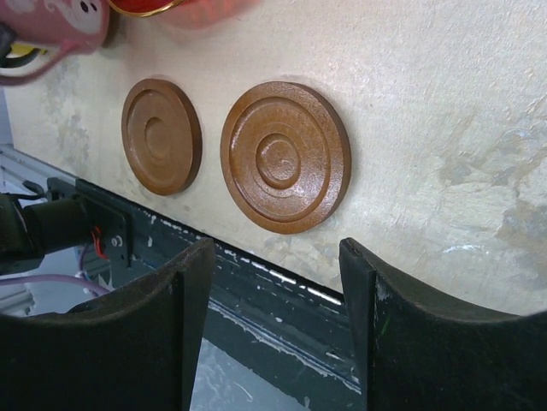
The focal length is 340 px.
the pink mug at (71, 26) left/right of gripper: left
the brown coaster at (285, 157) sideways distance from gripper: 0.6 centimeters to the right
